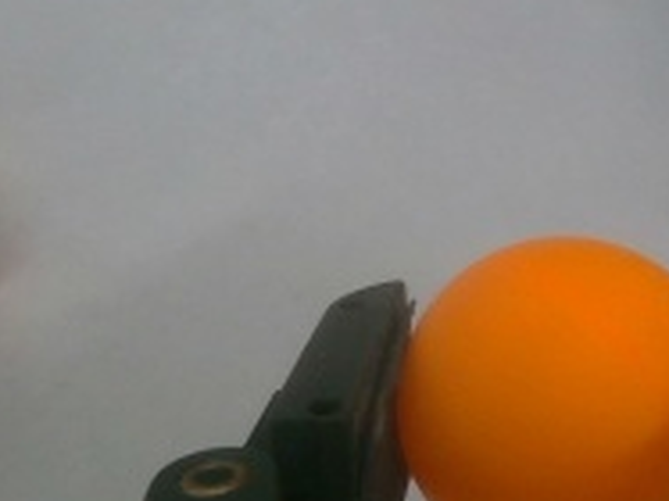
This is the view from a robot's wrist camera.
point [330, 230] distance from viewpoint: 8.2 inches.
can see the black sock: N.
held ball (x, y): [567, 406]
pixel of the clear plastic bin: No clear plastic bin visible.
